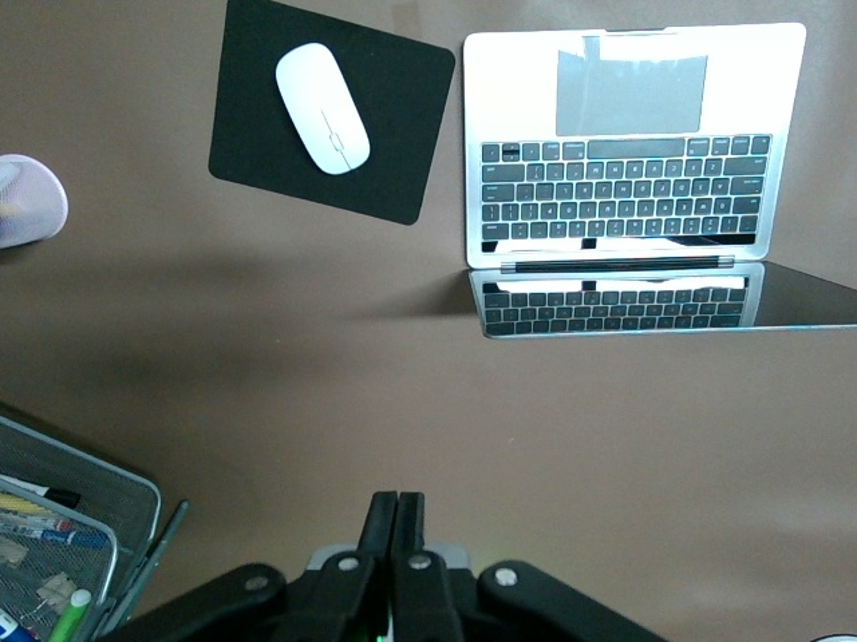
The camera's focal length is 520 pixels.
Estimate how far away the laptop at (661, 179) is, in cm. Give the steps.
Actual span: about 30.1 cm
Edges: (467, 185), (780, 176)
Span in pixels = sqrt((780 - 467)^2 + (185 - 176)^2) = 313 px
Distance = focal length * actual span / span in pixels = 520 * 30.1 / 313 = 50.0 cm
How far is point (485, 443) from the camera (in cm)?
59.0
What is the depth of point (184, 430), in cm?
58.4
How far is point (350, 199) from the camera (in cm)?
50.4
